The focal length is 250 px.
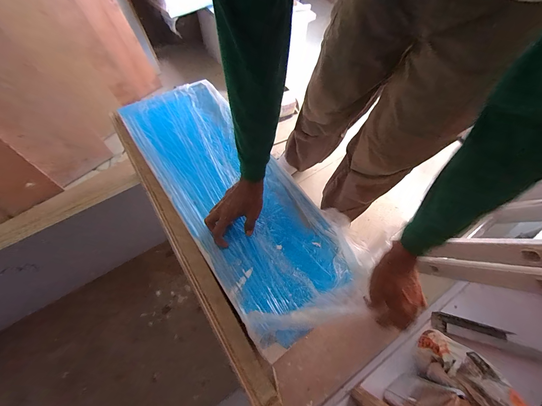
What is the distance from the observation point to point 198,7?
3.954 ft

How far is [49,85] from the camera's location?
3.306ft

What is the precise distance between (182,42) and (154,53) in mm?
244

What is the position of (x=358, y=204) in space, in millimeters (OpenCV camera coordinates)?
(308, 4, 885)

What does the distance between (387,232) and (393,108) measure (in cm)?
60.1

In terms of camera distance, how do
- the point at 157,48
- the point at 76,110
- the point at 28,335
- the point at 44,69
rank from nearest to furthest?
the point at 28,335 → the point at 44,69 → the point at 76,110 → the point at 157,48

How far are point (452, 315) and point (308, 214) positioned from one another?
0.67 m

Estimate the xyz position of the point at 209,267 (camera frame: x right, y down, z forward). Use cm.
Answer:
(-14.1, 14.9, 57.5)

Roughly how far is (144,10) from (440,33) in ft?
4.98

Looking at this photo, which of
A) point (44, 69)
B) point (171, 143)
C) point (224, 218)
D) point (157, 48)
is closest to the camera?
point (224, 218)

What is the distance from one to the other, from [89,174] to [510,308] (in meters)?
1.73

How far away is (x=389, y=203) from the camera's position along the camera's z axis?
1.05 m

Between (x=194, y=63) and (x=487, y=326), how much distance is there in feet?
6.55

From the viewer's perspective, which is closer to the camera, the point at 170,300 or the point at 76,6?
the point at 170,300

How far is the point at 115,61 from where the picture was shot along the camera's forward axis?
48.45 inches

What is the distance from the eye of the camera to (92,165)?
3.922 ft

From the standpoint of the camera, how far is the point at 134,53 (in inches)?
50.91

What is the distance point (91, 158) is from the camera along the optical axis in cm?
118.9

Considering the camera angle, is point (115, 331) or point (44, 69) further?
point (44, 69)

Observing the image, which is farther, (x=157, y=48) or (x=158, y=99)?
(x=157, y=48)

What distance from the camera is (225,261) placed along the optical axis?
57.0 centimetres

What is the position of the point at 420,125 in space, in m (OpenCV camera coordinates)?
(0.311, -0.162, 0.522)

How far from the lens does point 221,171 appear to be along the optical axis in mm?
685
